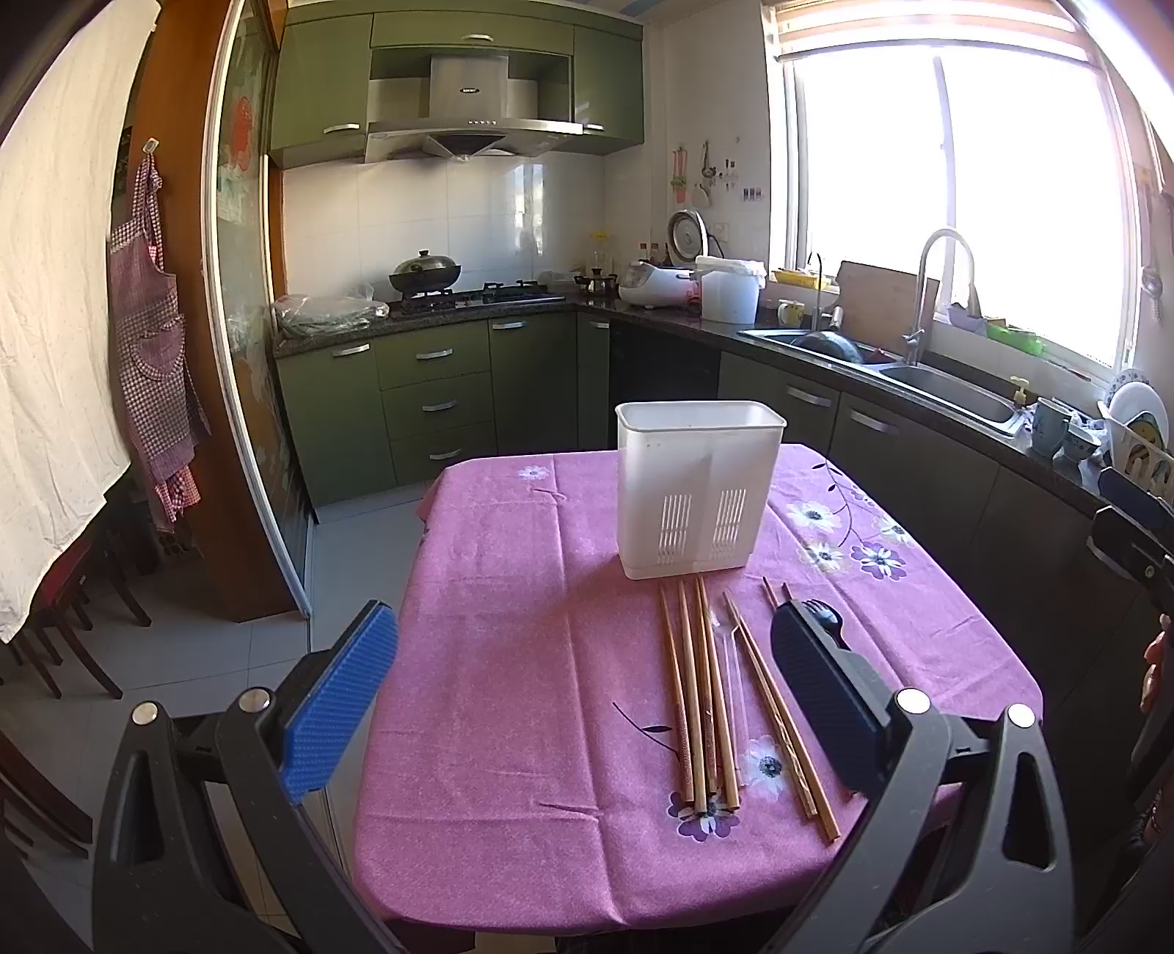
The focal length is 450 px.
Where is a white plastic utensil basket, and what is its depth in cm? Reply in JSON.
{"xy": [695, 461], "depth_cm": 36.5}
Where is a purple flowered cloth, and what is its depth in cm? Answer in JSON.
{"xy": [519, 796], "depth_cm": 23.6}
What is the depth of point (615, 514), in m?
0.53
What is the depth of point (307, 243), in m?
1.63
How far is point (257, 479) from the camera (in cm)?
102.4
